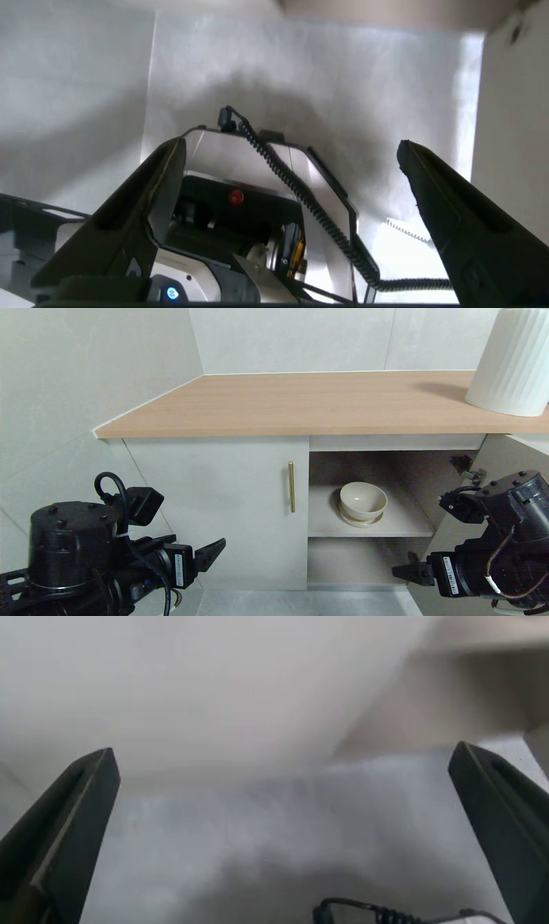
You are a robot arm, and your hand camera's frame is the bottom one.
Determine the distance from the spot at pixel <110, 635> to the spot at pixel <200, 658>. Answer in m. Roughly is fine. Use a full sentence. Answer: As the crow flies, the spot at pixel <110, 635> to the spot at pixel <200, 658> is 0.07 m.
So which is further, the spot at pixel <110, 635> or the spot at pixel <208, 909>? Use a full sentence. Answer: Of the spot at pixel <110, 635> and the spot at pixel <208, 909>, the one sitting further away is the spot at pixel <208, 909>.
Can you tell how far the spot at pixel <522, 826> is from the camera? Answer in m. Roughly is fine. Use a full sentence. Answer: The camera sees the spot at pixel <522, 826> at a depth of 0.11 m.
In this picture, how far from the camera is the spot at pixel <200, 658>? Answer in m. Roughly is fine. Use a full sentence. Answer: Seen from the camera, the spot at pixel <200, 658> lies at a depth of 0.34 m.
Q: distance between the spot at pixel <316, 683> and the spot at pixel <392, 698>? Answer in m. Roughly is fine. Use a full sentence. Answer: The actual distance between the spot at pixel <316, 683> and the spot at pixel <392, 698> is close to 0.34 m.
